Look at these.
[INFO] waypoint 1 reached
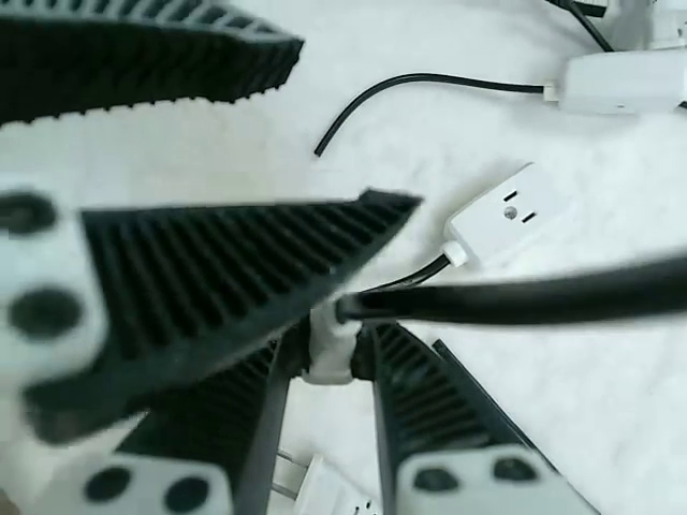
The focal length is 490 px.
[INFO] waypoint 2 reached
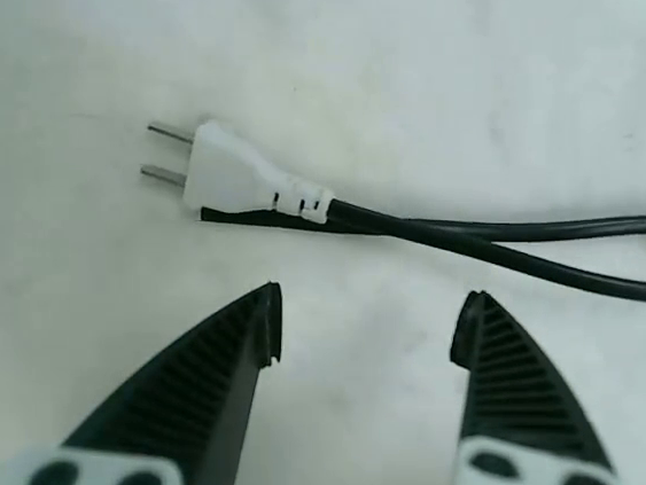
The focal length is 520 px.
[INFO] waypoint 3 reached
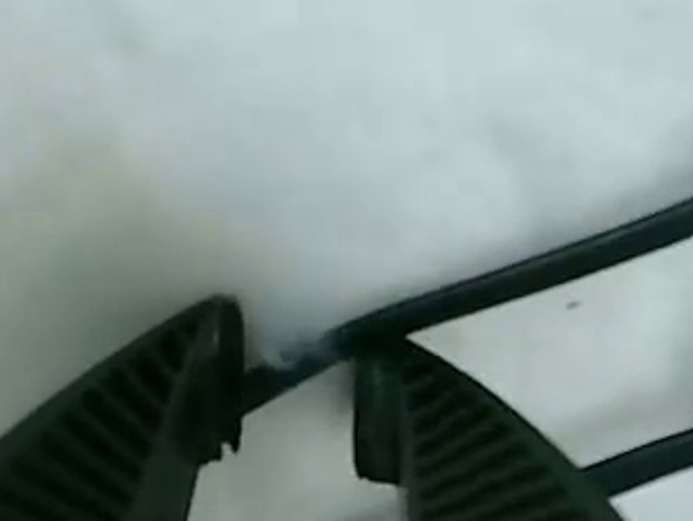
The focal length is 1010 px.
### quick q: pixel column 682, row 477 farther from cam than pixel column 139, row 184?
yes

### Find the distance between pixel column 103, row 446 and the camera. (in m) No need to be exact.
approximately 0.10 metres

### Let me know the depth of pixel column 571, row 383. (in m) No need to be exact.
approximately 0.15 metres

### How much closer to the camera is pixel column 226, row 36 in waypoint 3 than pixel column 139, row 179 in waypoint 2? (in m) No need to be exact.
0.03 metres

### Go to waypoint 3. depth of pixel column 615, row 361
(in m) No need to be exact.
approximately 0.15 metres

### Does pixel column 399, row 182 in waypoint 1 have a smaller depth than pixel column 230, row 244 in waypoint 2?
no

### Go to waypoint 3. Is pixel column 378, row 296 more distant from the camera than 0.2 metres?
no

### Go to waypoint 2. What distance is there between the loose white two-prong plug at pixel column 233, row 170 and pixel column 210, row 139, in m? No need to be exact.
approximately 0.01 metres

